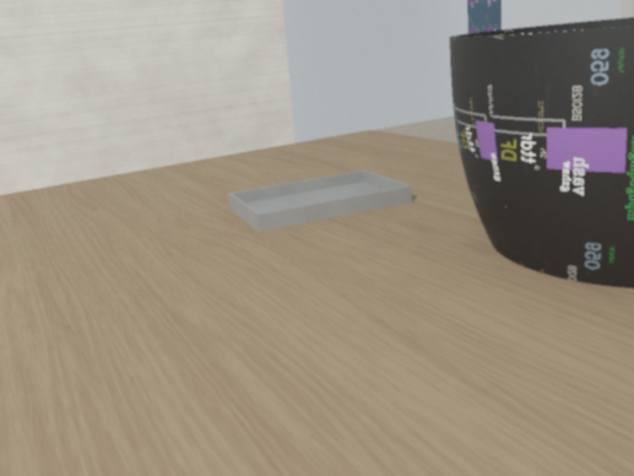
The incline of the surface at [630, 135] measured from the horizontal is 86 deg.
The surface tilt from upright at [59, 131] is 0 deg.
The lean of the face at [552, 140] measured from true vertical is 4 deg.
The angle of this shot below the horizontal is 18 deg.
